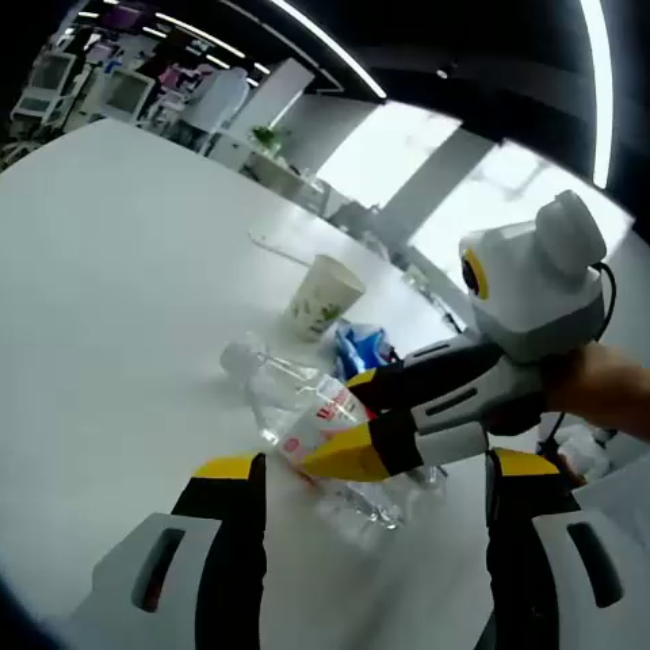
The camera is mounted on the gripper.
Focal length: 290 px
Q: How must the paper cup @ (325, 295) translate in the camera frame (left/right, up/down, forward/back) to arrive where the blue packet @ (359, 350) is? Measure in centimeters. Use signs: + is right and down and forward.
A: 3.3, 5.6, 3.7
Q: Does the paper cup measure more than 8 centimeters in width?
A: no
